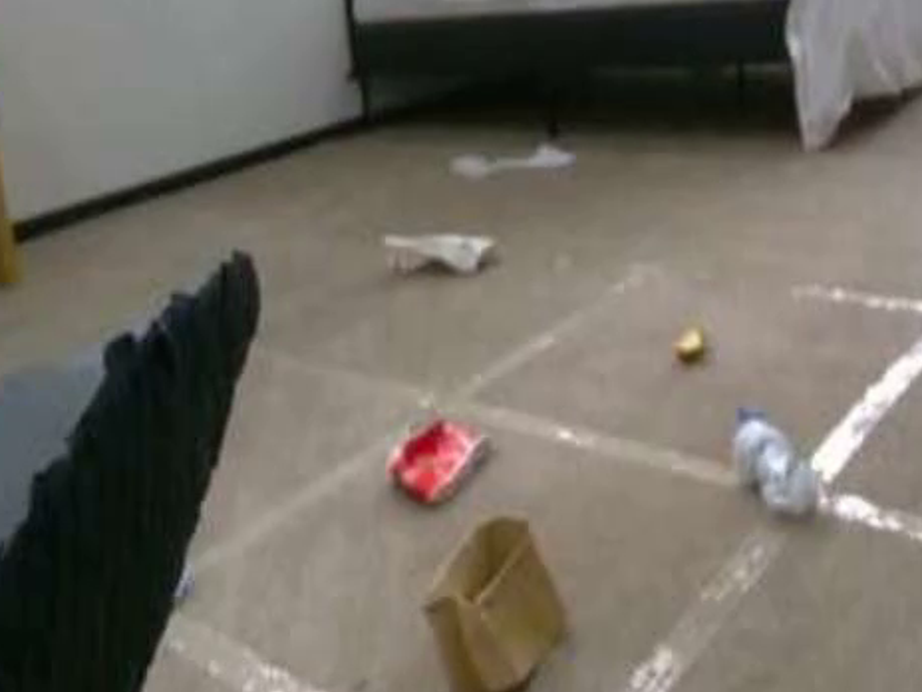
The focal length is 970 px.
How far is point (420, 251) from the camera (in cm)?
212.4
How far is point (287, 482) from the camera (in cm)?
136.4
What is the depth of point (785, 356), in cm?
152.8
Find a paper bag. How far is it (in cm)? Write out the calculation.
Location: (493, 605)
Endpoints: (436, 635), (554, 583)
Size in pixels = √((554 − 436)² + (635 − 583)²) = 129 px
Physical size ≈ 12.7 cm
Depth = focal length × physical size / size in pixels = 970 × 12.7 / 129 = 95.5 cm
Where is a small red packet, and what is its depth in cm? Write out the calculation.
Location: (440, 456)
Endpoints: (406, 494), (462, 426)
Size in pixels = √((462 − 406)² + (494 − 426)²) = 88 px
Physical size ≈ 12.3 cm
Depth = focal length × physical size / size in pixels = 970 × 12.3 / 88 = 135.6 cm
